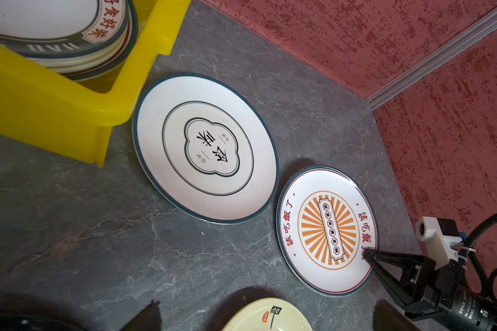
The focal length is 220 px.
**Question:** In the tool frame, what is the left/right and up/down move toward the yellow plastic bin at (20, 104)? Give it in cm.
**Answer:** left: 13.7, then up: 7.4

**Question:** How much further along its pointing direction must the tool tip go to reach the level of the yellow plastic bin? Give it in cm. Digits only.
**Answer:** 6.9

